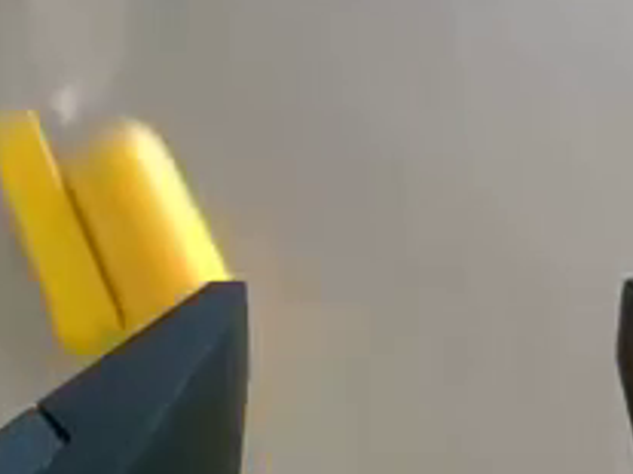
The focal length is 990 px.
Straight-line distance, the point at 322,209 to the point at 322,273 (cm)?
2.1 centimeters.

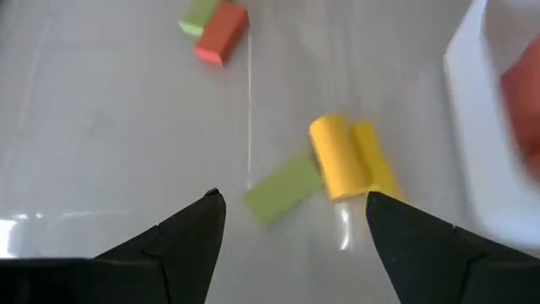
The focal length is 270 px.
Straight-line distance, the point at 32,16 to the point at 405,271?
A) 12.1 centimeters B) 22.7 centimeters C) 42.6 centimeters D) 79.8 centimeters
C

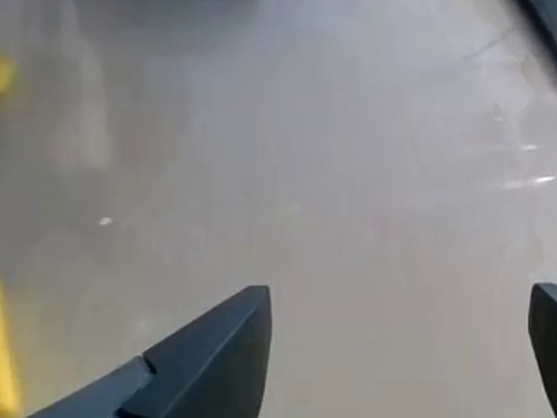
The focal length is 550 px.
Straight-line distance, the point at 428,4 to the point at 286,182?
A) 24.5 centimeters B) 15.7 centimeters
A

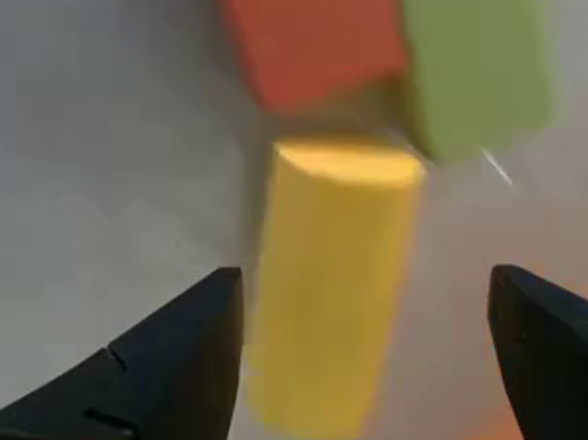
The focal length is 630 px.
Straight-line distance, the point at 554,49 to the point at 70,128?
A) 31.9 centimeters B) 10.5 centimeters C) 18.3 centimeters D) 55.7 centimeters
B

